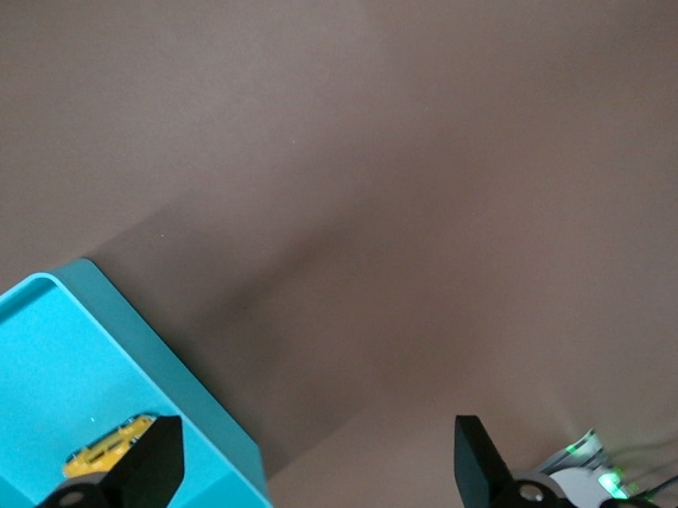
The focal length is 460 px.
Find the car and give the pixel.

(108, 446)

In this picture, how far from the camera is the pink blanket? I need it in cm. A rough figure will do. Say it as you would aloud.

not in frame

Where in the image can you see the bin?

(145, 351)

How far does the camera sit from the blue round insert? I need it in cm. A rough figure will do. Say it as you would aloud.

not in this picture

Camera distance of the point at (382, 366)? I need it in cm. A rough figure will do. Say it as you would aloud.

fifty-seven centimetres

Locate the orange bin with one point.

orange bin not found

